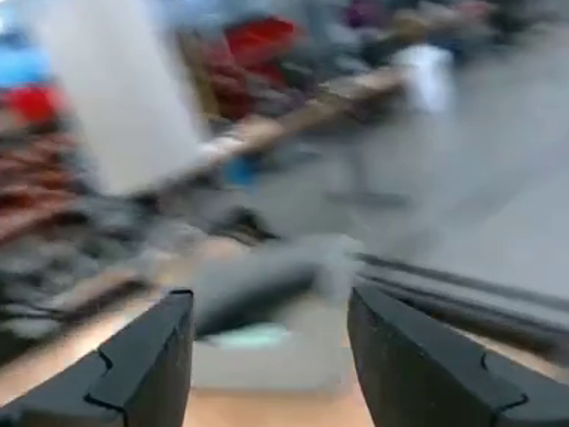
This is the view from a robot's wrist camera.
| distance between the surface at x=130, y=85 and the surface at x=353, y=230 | 2.6 m. |
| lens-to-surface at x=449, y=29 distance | 5.0 m. |
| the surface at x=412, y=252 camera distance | 2.6 m. |
